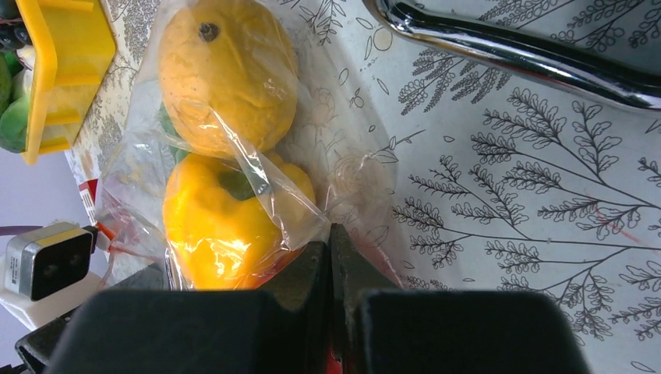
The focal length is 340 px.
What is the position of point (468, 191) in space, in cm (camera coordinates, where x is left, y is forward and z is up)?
(-5.3, 13.1, 0.0)

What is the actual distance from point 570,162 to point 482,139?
2.9cm

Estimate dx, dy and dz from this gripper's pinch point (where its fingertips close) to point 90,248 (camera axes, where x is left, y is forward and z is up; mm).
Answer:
(186, 106, -26)

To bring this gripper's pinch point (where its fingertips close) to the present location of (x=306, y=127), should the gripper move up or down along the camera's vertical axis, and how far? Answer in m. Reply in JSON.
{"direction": "up", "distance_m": 0.051}

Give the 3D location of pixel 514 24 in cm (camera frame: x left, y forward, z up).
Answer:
(-5.7, 10.6, 5.3)

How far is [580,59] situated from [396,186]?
8.1cm

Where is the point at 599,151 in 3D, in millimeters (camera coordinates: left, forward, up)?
(-80, 101, 12)

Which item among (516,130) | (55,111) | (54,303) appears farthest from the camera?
(55,111)

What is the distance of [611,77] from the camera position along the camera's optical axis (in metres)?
0.088

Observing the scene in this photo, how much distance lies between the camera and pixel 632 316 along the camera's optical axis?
0.352ft

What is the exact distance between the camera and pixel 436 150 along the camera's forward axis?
5.33 inches

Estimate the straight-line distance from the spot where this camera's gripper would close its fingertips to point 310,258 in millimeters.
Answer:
47

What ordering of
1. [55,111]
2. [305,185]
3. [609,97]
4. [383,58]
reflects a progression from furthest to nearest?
[55,111], [305,185], [383,58], [609,97]

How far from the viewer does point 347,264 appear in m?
0.097

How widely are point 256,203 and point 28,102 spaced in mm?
404

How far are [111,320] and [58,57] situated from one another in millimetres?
342

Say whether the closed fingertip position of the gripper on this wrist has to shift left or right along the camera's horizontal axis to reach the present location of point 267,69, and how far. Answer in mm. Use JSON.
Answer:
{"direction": "left", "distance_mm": 27}

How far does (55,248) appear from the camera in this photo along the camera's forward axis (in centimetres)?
23.0

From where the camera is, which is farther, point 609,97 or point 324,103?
point 324,103

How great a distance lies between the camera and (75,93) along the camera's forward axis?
35.8cm

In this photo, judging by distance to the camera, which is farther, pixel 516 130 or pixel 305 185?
pixel 305 185

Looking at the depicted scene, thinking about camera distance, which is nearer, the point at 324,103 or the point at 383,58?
the point at 383,58

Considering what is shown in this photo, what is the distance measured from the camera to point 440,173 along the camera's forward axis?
5.40 inches

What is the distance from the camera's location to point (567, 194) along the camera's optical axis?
0.359 feet

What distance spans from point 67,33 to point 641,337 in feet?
1.335

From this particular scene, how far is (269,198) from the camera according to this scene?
0.484 ft

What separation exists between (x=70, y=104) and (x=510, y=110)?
45.3 centimetres
